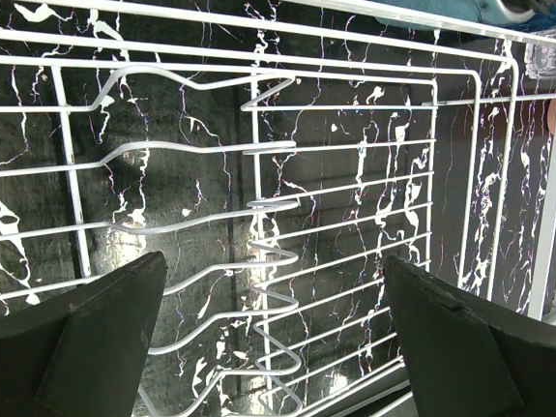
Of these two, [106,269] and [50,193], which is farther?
[106,269]

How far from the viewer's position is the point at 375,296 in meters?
0.370

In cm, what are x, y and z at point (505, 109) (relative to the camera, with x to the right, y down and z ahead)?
(26.5, -11.5, 43.5)

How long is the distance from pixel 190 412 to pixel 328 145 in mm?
230

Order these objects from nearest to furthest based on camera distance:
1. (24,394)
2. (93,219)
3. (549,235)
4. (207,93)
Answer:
(24,394) → (93,219) → (207,93) → (549,235)

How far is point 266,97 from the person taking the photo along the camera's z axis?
26.7 centimetres

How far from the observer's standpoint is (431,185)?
14.98 inches

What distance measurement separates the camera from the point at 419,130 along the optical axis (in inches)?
14.15

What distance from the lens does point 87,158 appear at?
214 millimetres

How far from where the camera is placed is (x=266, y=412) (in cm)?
32.1

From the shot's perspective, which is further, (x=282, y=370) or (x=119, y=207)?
(x=282, y=370)

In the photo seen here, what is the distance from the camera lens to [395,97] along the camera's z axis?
33.5 centimetres

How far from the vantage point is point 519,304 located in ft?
1.813

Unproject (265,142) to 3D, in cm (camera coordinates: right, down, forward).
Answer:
(-0.9, -4.7, 27.3)

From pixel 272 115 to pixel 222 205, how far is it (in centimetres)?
7.4

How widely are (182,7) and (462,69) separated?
0.289m

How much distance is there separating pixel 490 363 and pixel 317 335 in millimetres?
273

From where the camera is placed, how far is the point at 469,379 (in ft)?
0.278

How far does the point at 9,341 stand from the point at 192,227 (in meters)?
0.195

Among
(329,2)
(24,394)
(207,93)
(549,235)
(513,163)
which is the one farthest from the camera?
(513,163)

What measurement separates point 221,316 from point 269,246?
0.065 m

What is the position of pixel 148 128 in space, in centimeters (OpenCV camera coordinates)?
(-7.8, -4.9, 22.9)

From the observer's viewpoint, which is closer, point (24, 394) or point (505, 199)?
point (24, 394)
